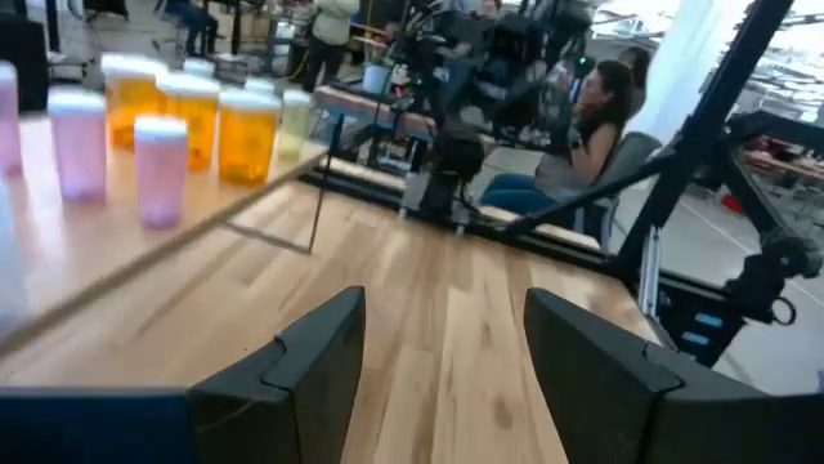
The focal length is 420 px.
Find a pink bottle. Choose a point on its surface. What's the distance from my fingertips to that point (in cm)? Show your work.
Where the fingertips would meet: pixel (454, 309), depth ~ 11.0 cm
Pink bottle: pixel (161, 139), depth ~ 23.2 cm
Forward = object depth - fingertip depth = 23.2 - 11.0 = 12.2 cm
Right of the fingertips ~ -15.2 cm
Down from the fingertips ~ -7.3 cm
Distance = sqrt(forward**2 + right**2 + down**2) = sqrt(12.2**2 + (-15.2)**2 + (-7.3)**2) = 20.8 cm
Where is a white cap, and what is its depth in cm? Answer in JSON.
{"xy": [184, 84], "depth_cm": 31.8}
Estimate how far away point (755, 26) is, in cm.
58.0
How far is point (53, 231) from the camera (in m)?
0.226
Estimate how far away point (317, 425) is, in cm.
6.6
